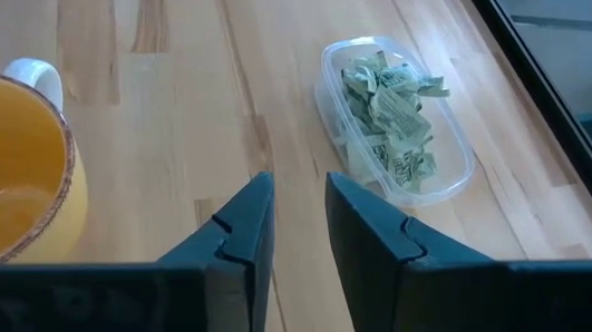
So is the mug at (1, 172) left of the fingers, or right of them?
For the mug at (1, 172), it's left.
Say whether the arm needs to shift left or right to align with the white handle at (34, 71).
Confirmed: left.
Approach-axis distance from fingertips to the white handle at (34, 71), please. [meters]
0.079 meters.
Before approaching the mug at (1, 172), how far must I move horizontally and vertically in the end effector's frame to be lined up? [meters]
Move the gripper 0.160 meters left and 0.036 meters down.
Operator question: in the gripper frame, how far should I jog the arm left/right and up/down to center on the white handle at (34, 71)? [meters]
Go 0.128 meters left and 0.020 meters up.
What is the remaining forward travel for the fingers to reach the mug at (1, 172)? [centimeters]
Looks like 8.1 centimeters.
